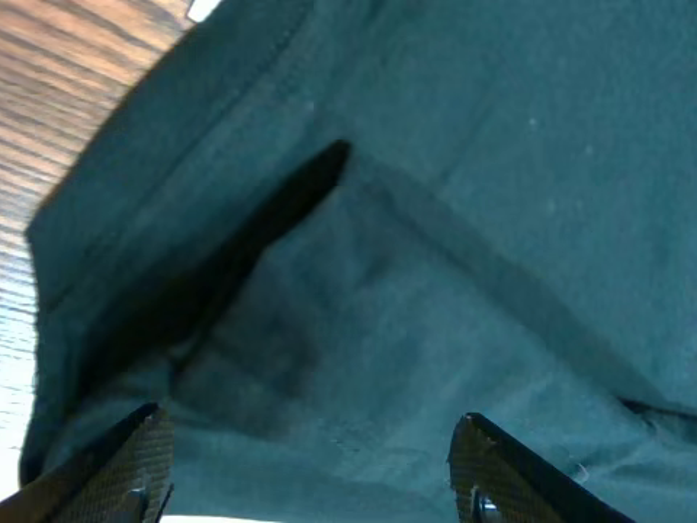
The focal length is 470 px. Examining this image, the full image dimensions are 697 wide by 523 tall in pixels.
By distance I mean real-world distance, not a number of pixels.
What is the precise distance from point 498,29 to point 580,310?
11.4 cm

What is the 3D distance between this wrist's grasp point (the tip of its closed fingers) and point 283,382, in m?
0.070

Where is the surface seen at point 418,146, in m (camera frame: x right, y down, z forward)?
(0.022, -0.036, 0.149)

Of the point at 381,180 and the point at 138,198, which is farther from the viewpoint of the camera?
the point at 381,180

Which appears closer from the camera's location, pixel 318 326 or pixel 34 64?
pixel 34 64

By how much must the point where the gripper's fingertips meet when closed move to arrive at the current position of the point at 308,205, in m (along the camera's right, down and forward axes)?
(-0.005, -0.051, 0.050)

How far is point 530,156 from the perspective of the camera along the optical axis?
0.532 ft

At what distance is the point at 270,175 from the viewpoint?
13.8cm

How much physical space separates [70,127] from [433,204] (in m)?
0.109

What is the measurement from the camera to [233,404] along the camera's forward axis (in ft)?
0.520

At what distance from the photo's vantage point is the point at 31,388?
0.459 feet

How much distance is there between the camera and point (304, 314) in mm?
158

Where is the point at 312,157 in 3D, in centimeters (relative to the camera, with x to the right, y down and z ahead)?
(-1.1, -3.1, 14.0)

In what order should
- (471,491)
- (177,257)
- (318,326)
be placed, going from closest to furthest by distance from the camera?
(471,491), (177,257), (318,326)

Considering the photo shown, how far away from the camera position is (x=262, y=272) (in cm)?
14.8

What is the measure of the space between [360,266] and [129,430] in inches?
3.72

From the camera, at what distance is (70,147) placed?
12.0 cm

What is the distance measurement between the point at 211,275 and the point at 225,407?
0.047m

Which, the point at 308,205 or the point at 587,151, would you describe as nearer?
the point at 308,205

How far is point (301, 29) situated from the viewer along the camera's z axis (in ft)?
0.414

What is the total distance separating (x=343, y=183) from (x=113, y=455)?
100mm

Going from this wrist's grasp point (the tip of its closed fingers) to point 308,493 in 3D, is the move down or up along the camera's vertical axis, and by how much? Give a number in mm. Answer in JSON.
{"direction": "down", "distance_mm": 59}

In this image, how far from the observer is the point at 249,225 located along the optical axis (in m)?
0.142

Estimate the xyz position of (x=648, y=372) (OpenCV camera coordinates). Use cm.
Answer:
(13.6, 5.1, 22.2)

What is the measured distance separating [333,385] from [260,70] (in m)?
0.106

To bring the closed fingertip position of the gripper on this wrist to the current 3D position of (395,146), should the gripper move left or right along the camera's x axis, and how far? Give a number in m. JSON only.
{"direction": "right", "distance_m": 0.022}

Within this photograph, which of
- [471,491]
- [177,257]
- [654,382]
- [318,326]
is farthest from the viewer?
[654,382]
